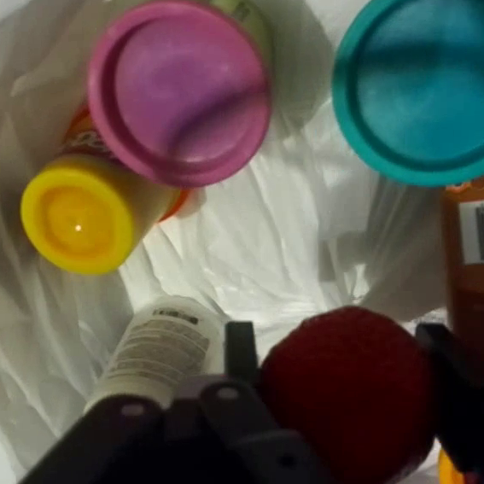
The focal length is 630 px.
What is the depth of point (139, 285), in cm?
27.4
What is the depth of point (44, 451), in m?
0.237
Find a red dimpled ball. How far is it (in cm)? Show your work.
Pixel: (347, 380)
Endpoints: (294, 329), (424, 457)
Size in pixels = √((424 − 294)² + (457 − 329)²) = 182 px
True size ≈ 4.2 cm
Distance = focal length × true size / size in pixels = 630 × 4.2 / 182 = 14.5 cm
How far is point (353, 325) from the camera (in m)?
0.152
